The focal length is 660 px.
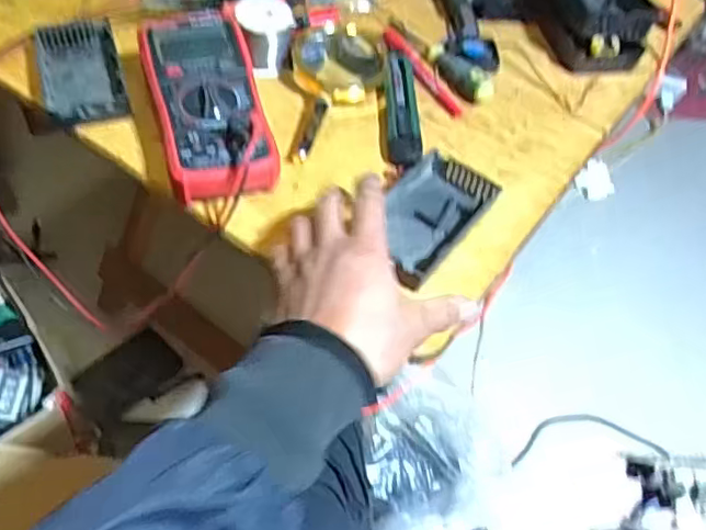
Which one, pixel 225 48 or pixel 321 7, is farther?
pixel 321 7

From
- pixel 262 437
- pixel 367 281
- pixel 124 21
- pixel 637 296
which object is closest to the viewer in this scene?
pixel 262 437

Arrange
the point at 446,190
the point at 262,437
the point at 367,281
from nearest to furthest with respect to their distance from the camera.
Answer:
the point at 262,437 → the point at 367,281 → the point at 446,190

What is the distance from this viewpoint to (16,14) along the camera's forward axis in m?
0.642

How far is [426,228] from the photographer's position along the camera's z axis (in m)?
0.522

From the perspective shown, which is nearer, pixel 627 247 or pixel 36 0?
pixel 36 0

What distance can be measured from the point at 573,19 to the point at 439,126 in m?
0.184

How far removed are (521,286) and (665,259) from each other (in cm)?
29.8

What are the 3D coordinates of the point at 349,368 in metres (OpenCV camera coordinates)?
(-0.002, 0.055, 0.352)

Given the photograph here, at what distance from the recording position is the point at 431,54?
65.5cm

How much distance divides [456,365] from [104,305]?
570 millimetres

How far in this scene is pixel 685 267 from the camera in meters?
1.356

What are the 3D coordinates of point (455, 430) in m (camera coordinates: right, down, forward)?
(0.139, 0.226, 0.907)

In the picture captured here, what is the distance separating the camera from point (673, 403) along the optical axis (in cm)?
123.5

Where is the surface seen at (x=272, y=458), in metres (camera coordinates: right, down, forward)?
(-0.039, 0.092, 0.312)

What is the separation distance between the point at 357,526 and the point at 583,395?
3.181 feet

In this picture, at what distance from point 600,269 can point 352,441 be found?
100.1cm

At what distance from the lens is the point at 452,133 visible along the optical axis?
609mm

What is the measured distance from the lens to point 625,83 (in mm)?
685

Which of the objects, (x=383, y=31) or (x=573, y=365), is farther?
(x=573, y=365)

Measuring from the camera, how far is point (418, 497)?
33.98 inches

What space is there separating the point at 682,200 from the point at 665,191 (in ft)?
0.130

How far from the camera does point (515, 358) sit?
4.484ft
